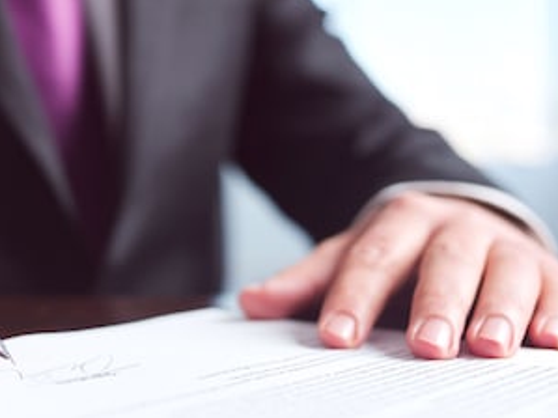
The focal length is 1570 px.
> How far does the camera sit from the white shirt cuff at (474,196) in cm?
Around 84.4 cm.
